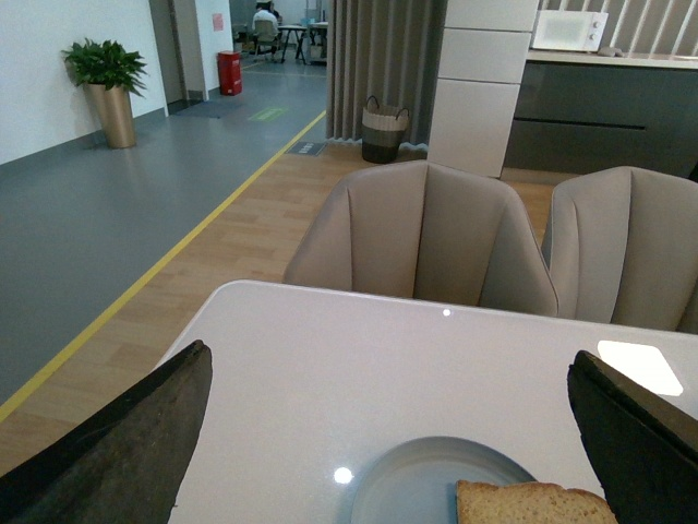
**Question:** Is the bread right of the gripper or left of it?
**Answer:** right

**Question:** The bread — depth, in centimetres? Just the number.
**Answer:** 39.2

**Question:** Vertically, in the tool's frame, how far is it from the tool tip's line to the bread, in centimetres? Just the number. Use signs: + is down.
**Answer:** 31.2

